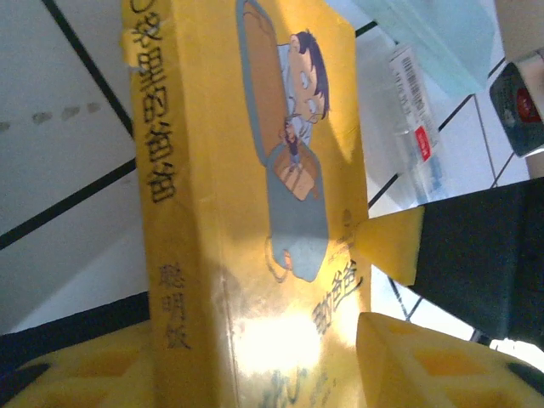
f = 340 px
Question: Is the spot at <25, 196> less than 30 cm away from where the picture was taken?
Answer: Yes.

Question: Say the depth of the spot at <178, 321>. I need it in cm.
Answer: From where the picture was taken, the spot at <178, 321> is about 6.2 cm away.

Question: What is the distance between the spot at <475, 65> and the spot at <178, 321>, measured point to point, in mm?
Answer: The real-world distance between the spot at <475, 65> and the spot at <178, 321> is approximately 300 mm.

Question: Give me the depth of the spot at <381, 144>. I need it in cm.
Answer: In camera coordinates, the spot at <381, 144> has a depth of 23.1 cm.

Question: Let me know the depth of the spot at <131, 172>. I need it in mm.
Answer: The camera sees the spot at <131, 172> at a depth of 135 mm.

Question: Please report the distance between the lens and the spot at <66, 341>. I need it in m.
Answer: The spot at <66, 341> is at a depth of 0.121 m.

